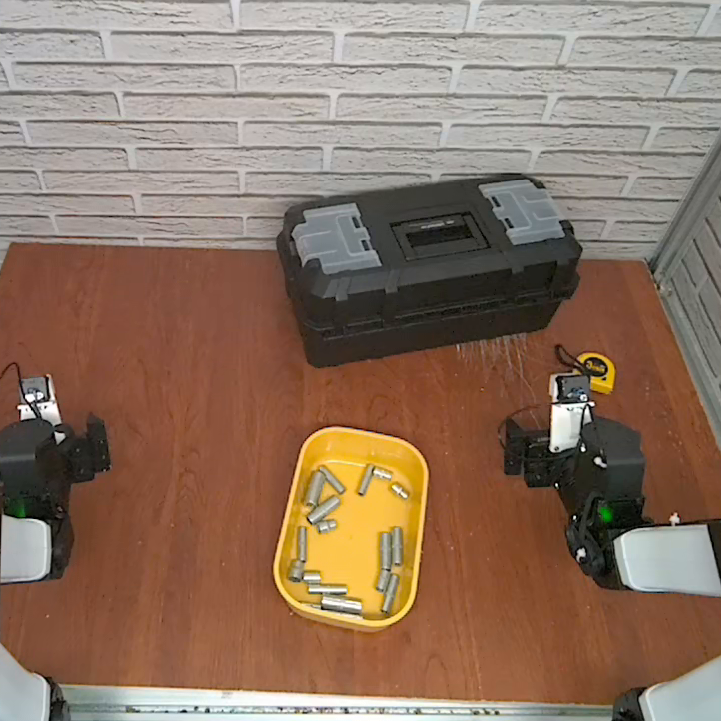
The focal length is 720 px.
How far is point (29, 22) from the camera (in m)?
0.949
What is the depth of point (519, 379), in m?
1.090
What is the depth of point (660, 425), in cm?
103.6
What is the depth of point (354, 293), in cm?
96.6
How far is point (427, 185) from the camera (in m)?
1.152
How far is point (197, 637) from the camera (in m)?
0.848
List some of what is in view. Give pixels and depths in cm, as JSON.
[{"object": "black plastic toolbox", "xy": [385, 276], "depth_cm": 97.4}]
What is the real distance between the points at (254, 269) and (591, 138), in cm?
56.5
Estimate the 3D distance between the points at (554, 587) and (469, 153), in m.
0.634
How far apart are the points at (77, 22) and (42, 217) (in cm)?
36.4
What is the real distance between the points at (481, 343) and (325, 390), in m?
0.259
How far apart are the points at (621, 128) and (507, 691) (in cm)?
79.6
